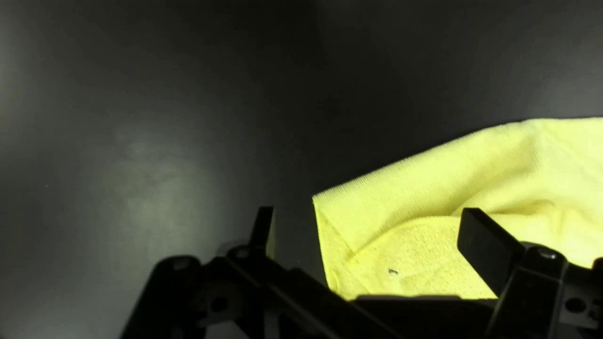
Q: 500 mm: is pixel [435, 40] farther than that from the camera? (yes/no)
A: no
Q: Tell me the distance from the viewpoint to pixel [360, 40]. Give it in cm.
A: I'd say 30.1 cm.
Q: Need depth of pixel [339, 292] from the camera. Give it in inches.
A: Somewhere near 13.0 in.
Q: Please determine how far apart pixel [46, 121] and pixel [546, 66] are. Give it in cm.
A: approx 47.5 cm
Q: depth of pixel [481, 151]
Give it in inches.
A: Depth: 11.6 in.
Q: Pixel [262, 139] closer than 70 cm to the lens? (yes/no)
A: yes
